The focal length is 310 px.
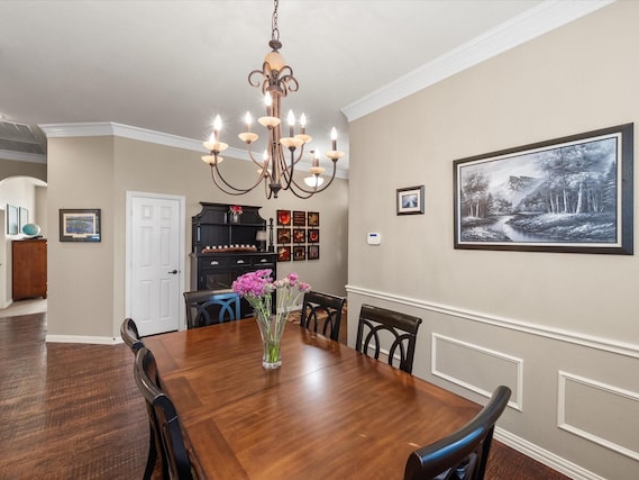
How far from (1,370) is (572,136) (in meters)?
5.39

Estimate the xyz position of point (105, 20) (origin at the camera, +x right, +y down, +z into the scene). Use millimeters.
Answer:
(-1401, -1438, 2087)

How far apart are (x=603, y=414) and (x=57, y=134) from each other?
19.8 ft

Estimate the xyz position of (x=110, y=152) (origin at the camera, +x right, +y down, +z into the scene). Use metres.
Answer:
(-2.70, -1.14, 4.12)

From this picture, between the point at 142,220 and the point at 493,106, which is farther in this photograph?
the point at 142,220

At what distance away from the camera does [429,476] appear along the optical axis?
0.60 meters

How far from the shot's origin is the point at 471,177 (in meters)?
2.17

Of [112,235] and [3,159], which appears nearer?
[112,235]

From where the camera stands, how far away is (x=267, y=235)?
5354 mm

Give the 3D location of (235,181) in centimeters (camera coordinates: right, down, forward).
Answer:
(-137, -96, 511)

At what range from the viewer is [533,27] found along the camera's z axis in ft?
5.99

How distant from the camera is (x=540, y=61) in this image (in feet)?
5.97

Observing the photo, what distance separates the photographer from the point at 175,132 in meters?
4.28

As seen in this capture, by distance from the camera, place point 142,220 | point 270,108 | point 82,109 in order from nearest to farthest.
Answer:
point 270,108, point 82,109, point 142,220

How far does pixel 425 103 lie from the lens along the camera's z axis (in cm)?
251

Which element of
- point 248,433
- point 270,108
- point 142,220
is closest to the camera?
point 248,433

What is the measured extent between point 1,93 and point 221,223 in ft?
8.59

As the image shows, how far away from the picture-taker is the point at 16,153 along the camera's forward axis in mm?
5362

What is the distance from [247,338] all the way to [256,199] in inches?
140

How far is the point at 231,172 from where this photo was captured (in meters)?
5.05

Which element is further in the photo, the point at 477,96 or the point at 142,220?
the point at 142,220

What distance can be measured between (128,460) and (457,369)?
2316 mm

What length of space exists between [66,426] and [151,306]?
84.3 inches
